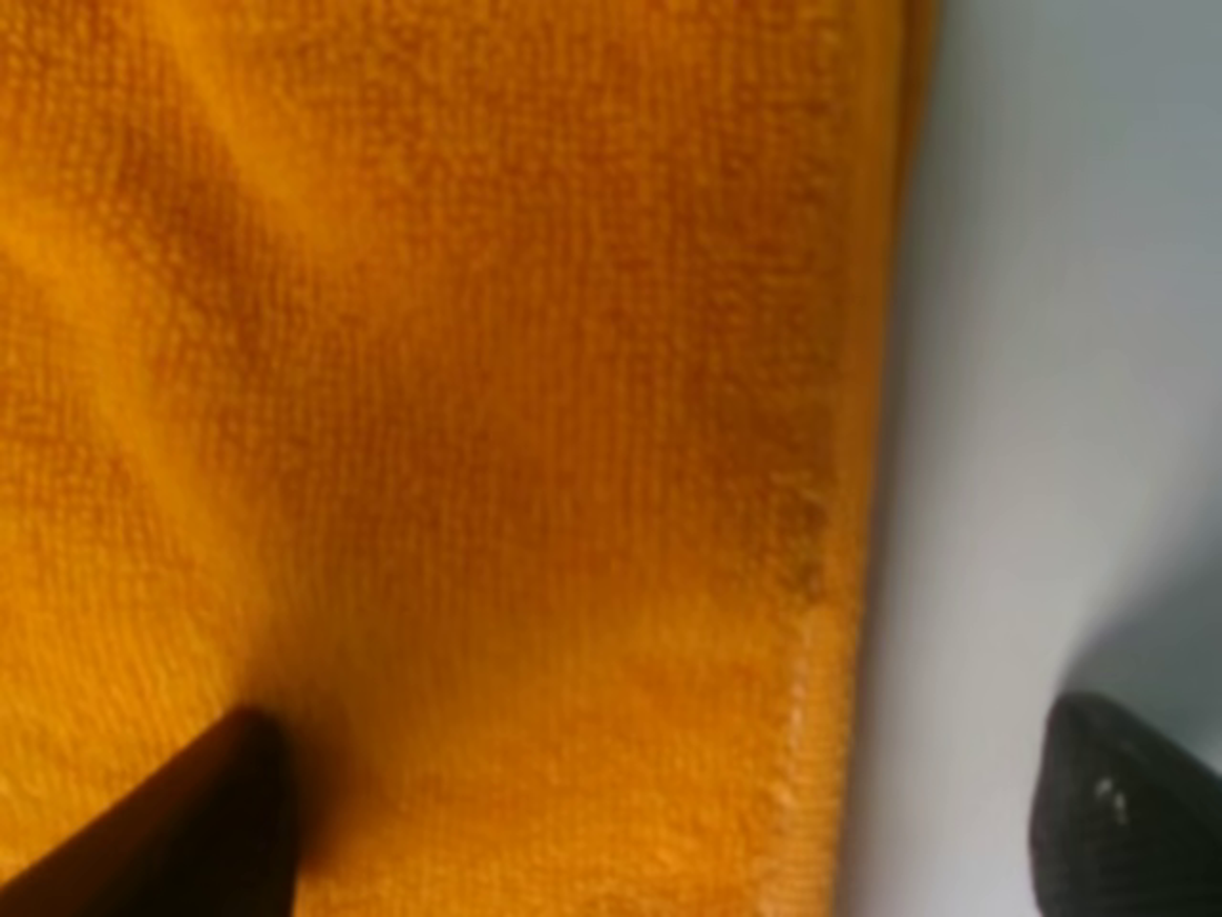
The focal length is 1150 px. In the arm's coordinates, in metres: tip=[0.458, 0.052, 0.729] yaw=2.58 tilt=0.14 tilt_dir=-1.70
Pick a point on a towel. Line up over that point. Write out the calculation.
Towel: at (440, 421)
Where the gripper would land: (652, 748)
Gap right in the picture ~ -0.018 m
Gap up in the picture ~ 0.040 m
Picture right, in the arm's axes = (cos(yaw), sin(yaw)) = (cos(2.58), sin(2.58)) = (-0.846, 0.533)
Picture up, in the arm's axes = (-sin(yaw), cos(yaw)) = (-0.533, -0.846)
Move = gap right * picture right + gap up * picture up = -0.018 * (-0.846, 0.533) + 0.040 * (-0.533, -0.846) = (-0.006, -0.043) m
Goal = tip + move = (0.458, 0.052) + (-0.006, -0.043) = (0.452, 0.009) m
Distance to move = sqrt((-0.006)**2 + (-0.043)**2) = 0.043 m
Lined up to begin with (within 0.02 m)? 0.043 >= 0.02, so no
